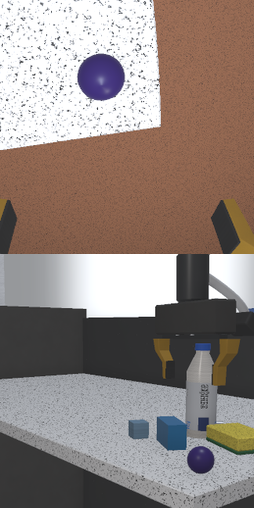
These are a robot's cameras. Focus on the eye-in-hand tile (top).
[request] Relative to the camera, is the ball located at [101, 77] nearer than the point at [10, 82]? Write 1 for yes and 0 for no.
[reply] 1
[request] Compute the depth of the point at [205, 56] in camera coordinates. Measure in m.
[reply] 0.875 m.
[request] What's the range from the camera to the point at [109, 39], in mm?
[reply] 194 mm.
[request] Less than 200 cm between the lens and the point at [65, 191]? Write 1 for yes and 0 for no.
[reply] 1
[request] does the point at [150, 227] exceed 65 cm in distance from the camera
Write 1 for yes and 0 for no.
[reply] 1
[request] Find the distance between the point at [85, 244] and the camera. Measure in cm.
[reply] 152.5 cm.
